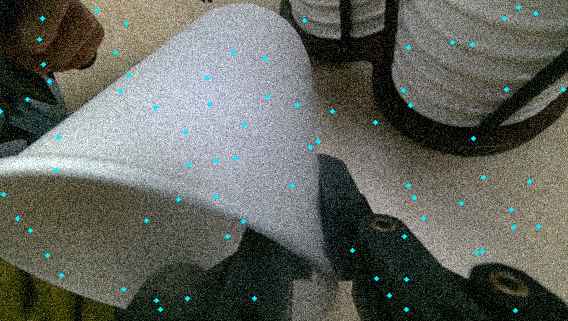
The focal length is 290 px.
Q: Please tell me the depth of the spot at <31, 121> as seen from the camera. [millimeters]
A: 108
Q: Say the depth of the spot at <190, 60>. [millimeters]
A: 73
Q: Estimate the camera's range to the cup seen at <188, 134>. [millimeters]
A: 54
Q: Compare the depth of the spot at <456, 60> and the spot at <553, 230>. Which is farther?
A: spot at <553, 230>
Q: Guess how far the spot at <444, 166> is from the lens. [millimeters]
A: 170
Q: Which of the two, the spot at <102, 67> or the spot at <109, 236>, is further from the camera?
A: spot at <102, 67>
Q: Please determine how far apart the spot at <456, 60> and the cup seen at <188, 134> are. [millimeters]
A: 122
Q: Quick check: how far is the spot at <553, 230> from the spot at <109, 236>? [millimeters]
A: 200
